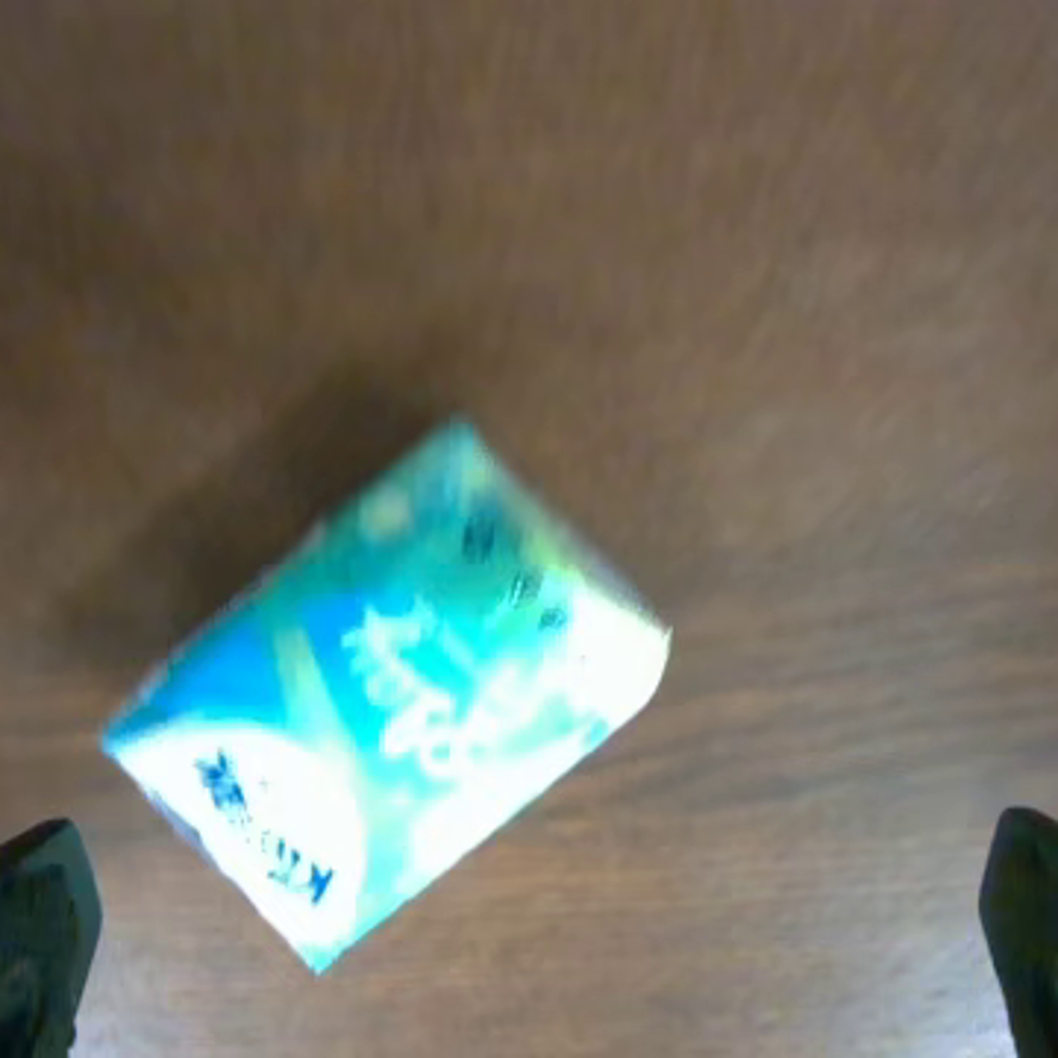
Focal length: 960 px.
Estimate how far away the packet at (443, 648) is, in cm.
14.8
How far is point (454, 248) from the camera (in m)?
0.17
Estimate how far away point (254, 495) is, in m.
0.17
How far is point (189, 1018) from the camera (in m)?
0.18
